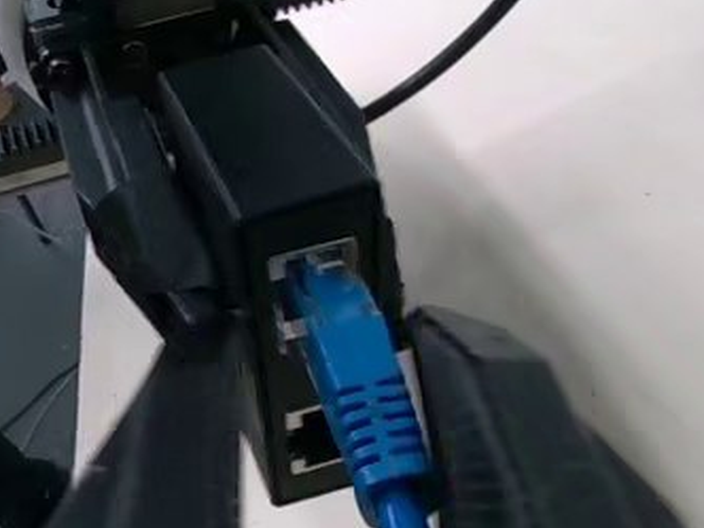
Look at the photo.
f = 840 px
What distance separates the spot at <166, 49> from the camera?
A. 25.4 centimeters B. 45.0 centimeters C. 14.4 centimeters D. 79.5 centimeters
C
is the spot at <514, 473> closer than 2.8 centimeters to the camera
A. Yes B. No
B
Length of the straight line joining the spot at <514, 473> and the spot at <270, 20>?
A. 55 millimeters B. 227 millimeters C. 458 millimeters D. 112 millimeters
D
